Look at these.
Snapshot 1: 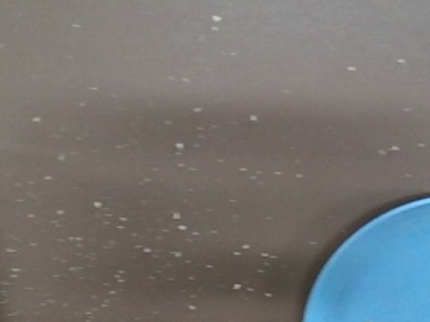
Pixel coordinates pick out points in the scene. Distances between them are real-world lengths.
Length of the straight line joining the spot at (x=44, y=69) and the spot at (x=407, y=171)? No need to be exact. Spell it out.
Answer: Twenty-four centimetres.
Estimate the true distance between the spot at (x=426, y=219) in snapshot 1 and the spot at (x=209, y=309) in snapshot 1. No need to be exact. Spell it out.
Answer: Sixteen centimetres.
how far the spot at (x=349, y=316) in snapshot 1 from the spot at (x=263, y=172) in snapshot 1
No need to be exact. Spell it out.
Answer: Twelve centimetres.
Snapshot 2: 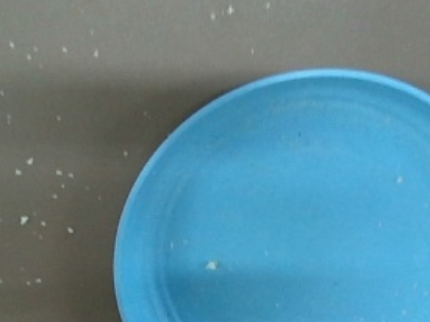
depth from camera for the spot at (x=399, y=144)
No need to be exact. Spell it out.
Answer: Twenty-nine centimetres.
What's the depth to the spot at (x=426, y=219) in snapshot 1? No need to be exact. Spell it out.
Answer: Thirty-eight centimetres.
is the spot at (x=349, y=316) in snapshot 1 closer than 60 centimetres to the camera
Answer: Yep.
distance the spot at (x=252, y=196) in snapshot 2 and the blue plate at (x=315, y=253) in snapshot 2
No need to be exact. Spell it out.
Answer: Five centimetres.
